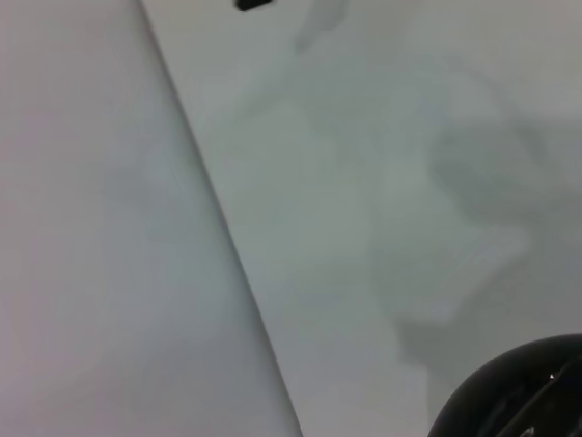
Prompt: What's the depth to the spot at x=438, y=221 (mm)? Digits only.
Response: 371

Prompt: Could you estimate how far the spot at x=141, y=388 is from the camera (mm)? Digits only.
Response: 370

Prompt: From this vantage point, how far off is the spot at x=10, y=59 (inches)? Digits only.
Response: 15.4

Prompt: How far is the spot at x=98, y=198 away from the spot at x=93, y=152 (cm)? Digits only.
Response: 3.4

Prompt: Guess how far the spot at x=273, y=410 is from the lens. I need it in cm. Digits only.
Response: 44.4

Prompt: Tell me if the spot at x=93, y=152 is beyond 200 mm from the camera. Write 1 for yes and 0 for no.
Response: 1

